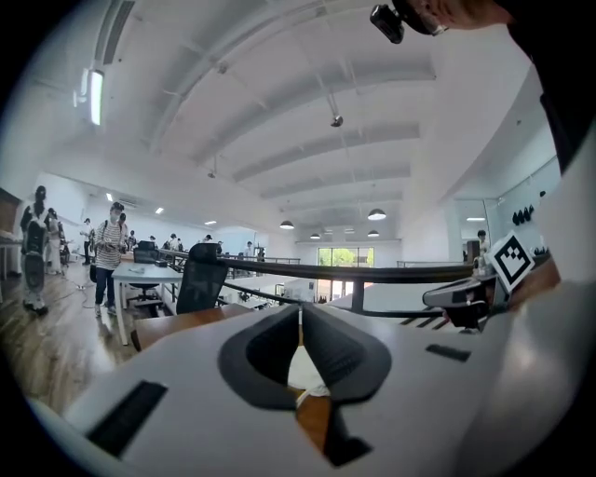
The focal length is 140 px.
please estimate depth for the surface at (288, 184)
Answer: 4.65m
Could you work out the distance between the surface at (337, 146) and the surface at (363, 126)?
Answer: 0.73m
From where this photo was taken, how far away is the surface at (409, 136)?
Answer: 2.15m
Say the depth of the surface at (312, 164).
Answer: 3.56m
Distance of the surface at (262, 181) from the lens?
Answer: 4.36m
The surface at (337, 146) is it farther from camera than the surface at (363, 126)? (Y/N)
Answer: Y
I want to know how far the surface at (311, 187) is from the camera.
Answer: 4.46m
